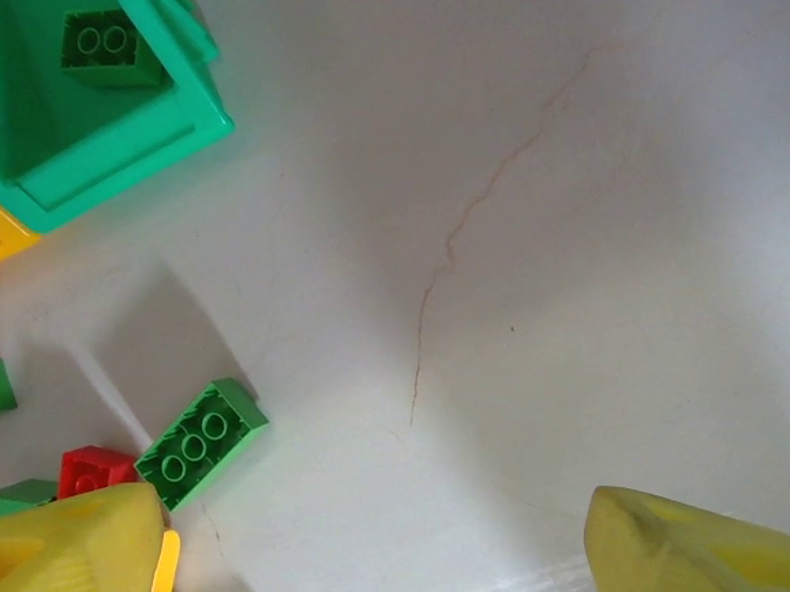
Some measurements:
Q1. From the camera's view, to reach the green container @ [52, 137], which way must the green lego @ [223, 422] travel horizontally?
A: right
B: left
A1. B

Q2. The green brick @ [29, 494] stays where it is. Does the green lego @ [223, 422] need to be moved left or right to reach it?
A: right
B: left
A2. B

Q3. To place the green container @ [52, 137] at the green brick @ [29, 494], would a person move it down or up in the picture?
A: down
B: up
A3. A

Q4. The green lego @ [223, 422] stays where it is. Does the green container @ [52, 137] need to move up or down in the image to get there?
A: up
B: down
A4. B

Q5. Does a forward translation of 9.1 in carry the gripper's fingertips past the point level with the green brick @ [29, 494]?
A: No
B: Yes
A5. B

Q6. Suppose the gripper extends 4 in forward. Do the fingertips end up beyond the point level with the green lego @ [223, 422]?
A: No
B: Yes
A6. A

